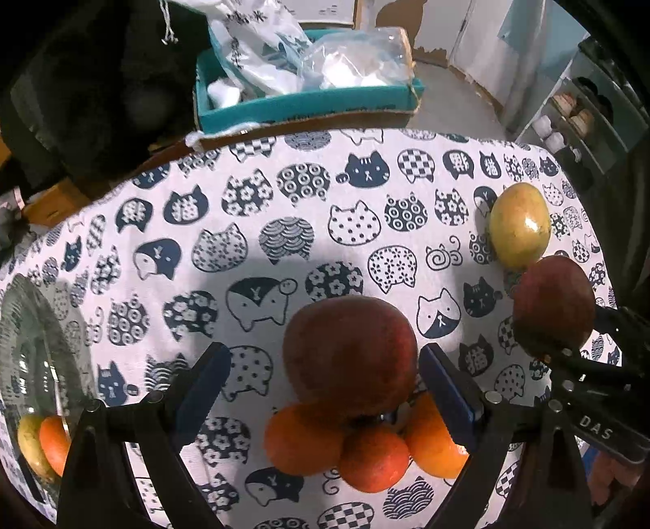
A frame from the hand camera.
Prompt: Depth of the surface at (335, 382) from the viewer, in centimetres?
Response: Approximately 9.6 centimetres.

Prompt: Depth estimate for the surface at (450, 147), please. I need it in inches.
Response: Close to 8.2 inches.

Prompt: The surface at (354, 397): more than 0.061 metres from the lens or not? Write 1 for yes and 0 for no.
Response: 1

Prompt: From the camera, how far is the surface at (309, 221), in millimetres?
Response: The surface at (309, 221) sits about 185 millimetres away.

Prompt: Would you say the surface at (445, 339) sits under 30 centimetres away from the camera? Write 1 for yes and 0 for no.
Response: 1

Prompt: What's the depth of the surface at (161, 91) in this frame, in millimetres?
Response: The surface at (161, 91) sits about 295 millimetres away.

